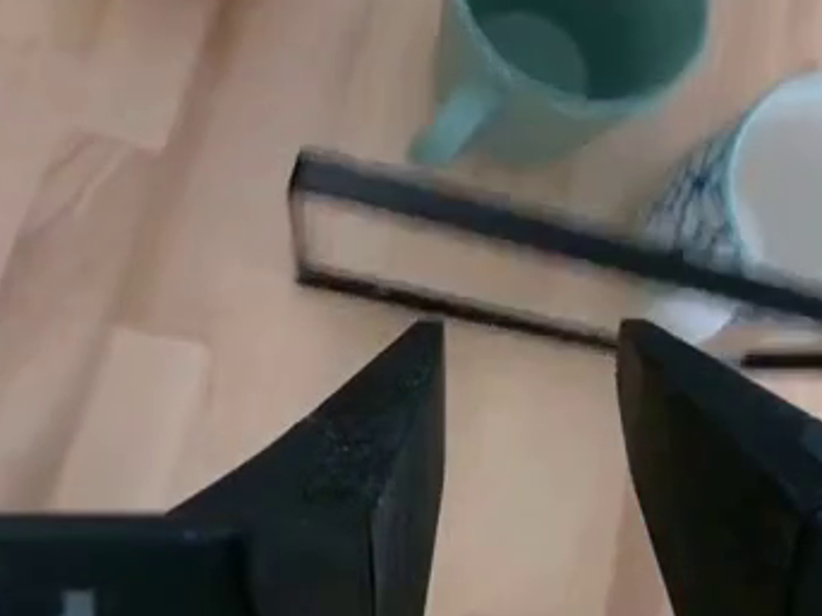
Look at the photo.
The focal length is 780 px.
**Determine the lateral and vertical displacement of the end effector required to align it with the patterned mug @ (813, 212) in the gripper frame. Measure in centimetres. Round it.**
10 cm to the right, 3 cm down

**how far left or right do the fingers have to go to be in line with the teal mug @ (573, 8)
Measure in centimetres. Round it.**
4 cm to the right

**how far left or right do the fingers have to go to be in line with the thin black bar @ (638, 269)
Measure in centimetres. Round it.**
3 cm to the right

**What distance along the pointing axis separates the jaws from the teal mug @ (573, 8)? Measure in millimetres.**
278 mm

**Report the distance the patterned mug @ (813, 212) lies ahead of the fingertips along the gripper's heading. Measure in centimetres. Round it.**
14 cm

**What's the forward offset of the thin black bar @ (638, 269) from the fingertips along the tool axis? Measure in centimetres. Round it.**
8 cm

